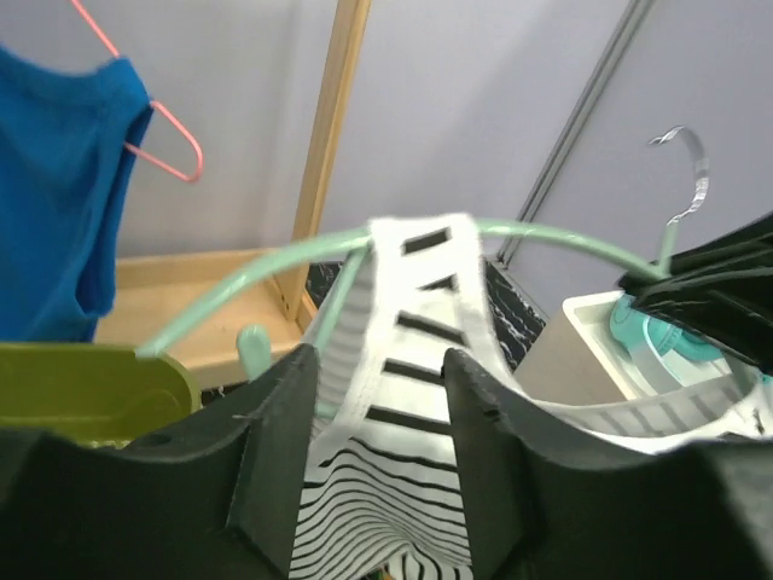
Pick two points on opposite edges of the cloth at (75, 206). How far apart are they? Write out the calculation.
True size ≈ 23.2 cm
Endpoints: (75, 76), (75, 341)
Size in the image = 341 - 76 = 265 px
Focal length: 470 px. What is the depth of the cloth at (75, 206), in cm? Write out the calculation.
Distance from the camera = focal length × true size / size in the image = 470 × 23.2 / 265 = 41.1 cm
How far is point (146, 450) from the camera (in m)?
0.07
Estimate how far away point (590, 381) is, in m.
0.50
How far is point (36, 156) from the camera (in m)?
0.41
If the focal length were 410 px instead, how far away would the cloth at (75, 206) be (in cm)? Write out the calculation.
Distance from the camera = focal length × true size / size in the image = 410 × 23.2 / 265 = 35.9 cm
